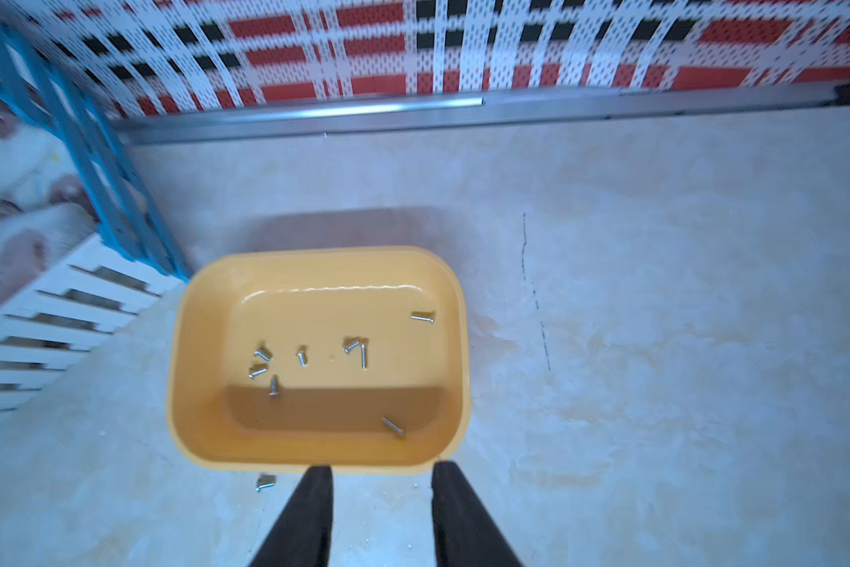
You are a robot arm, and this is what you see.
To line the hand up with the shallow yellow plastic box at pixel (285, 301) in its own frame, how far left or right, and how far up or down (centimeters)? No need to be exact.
left 10 cm, then down 7 cm

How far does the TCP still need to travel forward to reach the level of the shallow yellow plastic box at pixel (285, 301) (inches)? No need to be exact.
10 in

